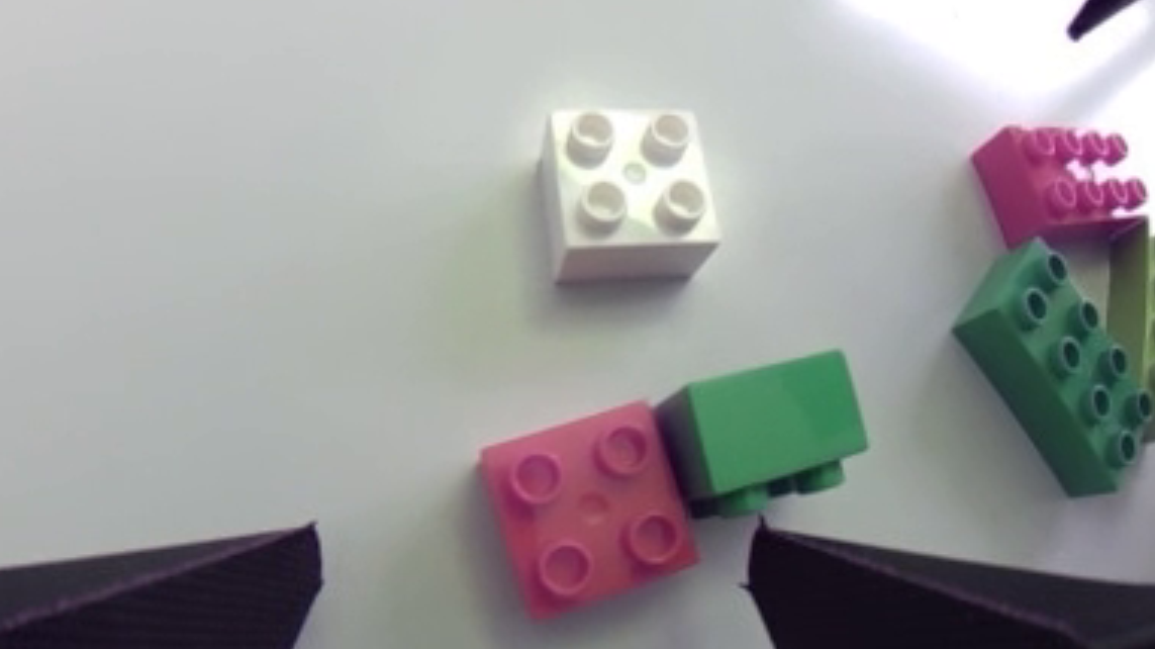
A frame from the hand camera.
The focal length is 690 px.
Left/right direction to push the small green brick near (1050, 356) to the small white brick near (626, 177): left.
Since the pink small brick near (583, 495) won't move, the small green brick near (1050, 356) must go to the left in the image to meet it.
